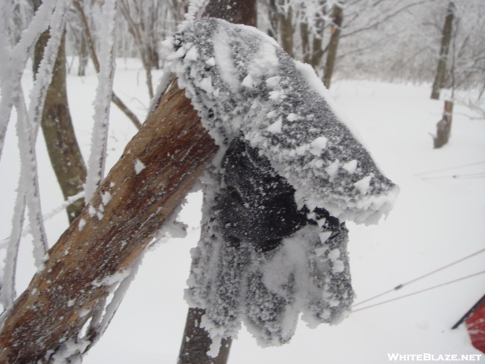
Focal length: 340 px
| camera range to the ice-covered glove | 251 millimeters |
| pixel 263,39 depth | 258 millimeters |
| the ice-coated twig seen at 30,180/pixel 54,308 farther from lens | the ice-coated twig seen at 30,180 |
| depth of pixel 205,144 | 255 millimeters |
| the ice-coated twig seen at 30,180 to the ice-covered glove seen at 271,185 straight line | 228 millimeters |
